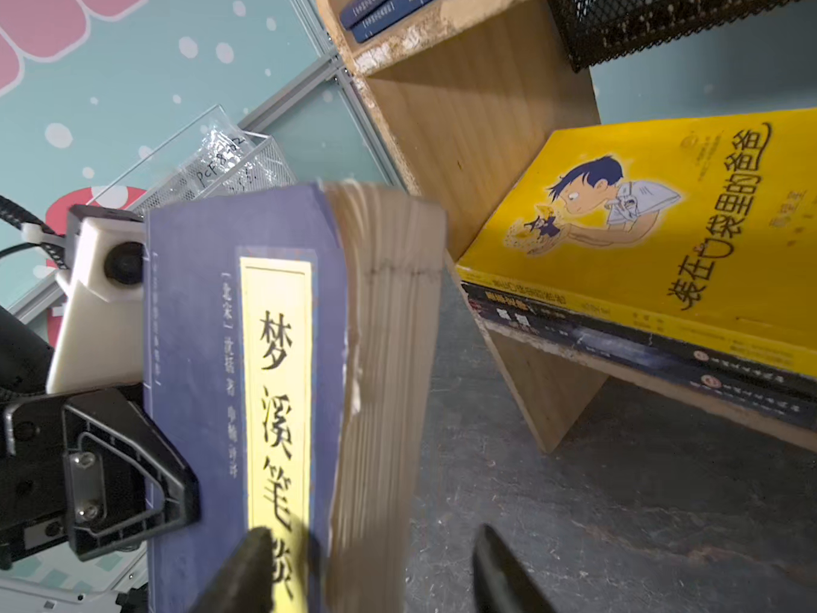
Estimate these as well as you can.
Mirror the photo across its vertical centre line. From the yellow book at x=737, y=235, which way is the navy book at x=388, y=19 now, left or right? Format: JSON
Answer: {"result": "right"}
In a horizontally flipped copy of this photo, is the yellow book at x=737, y=235 to the right or left of the navy book at x=388, y=19? Format: JSON
Answer: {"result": "left"}
